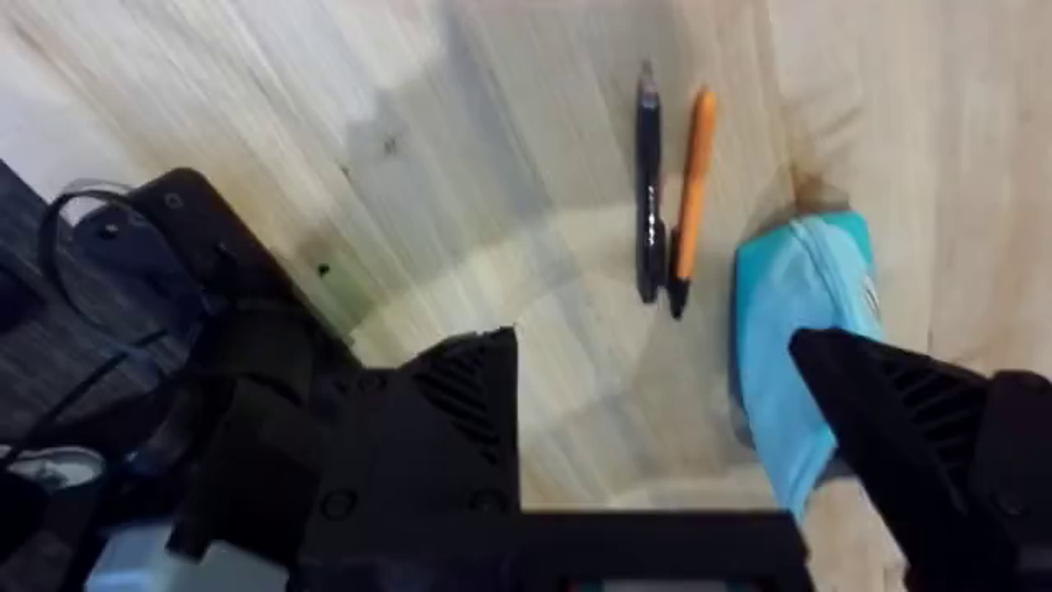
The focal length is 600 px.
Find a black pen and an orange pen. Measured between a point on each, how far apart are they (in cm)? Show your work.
Black pen: pixel (651, 268), depth ≈ 36.7 cm
Orange pen: pixel (684, 232), depth ≈ 35.8 cm
Difference in the image plane ≈ 2.8 cm
Depth difference = 36.7 - 35.8 = 0.9 cm
Total distance = √(difference in the image plane² + depth difference²) = √(2.8² + 0.9²) = 2.9 cm
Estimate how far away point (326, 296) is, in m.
0.347
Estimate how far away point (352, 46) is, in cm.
27.5
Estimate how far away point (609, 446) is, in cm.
47.0
